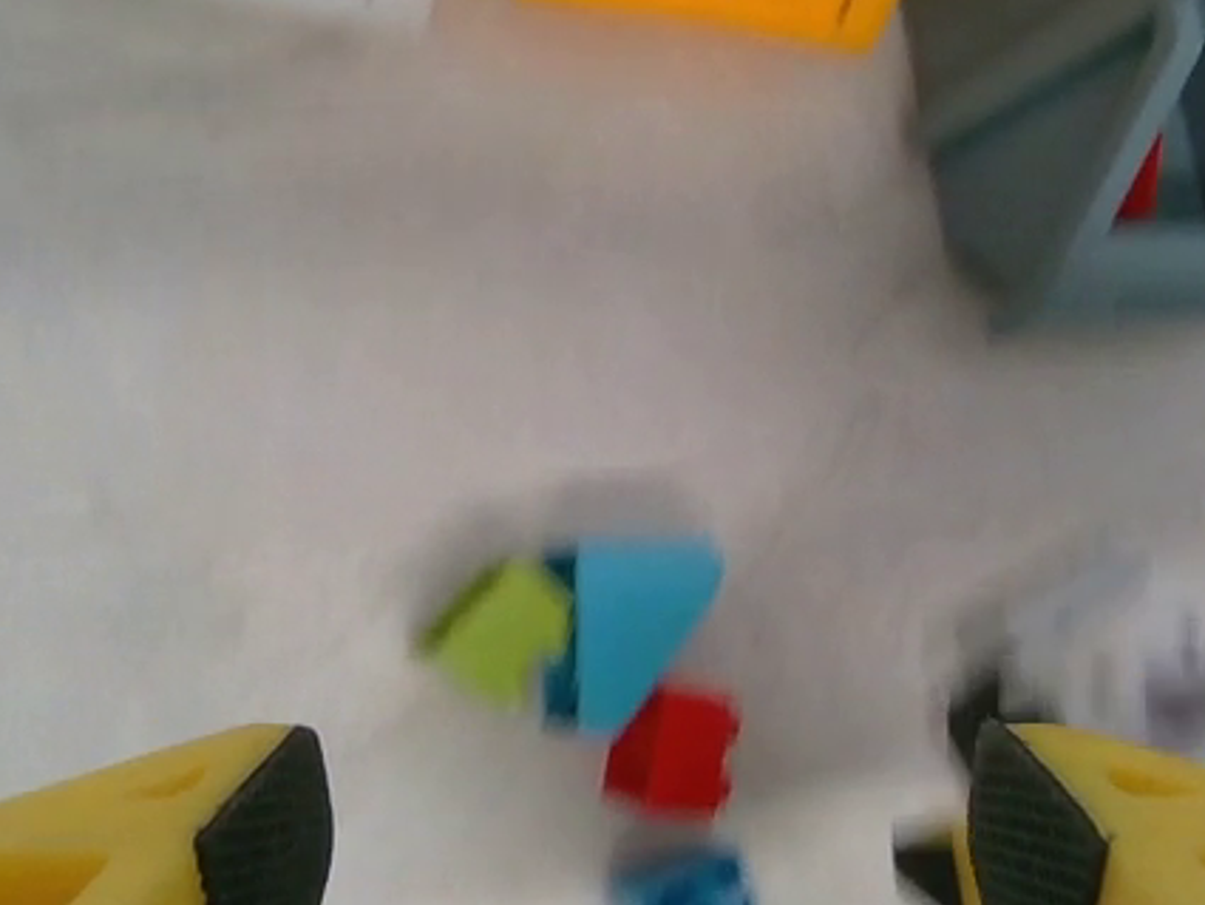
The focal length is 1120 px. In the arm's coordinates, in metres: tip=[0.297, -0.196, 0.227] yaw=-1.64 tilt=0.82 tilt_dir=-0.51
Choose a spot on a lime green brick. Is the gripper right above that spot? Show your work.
Lime green brick: pixel (497, 636)
Where the gripper would land: (293, 711)
Offset right in the picture ≈ 0.042 m
Offset up in the picture ≈ 0.018 m
Picture right, in the arm's axes = (cos(yaw), sin(yaw)) = (cos(-1.64), sin(-1.64)) = (-0.069, -0.998)
Picture up, in the arm's axes = (-sin(yaw), cos(yaw)) = (0.998, -0.069)
Move = offset right * picture right + offset up * picture up = 0.042 * (-0.069, -0.998) + 0.018 * (0.998, -0.069) = (0.015, -0.043) m
New position = tip + move = (0.297, -0.196) + (0.015, -0.043) = (0.312, -0.239) m
Length of the move = sqrt(0.015^2 + (-0.043)^2) = 0.046 m
Lined up (within 0.02 m)? 0.046 >= 0.02, so no
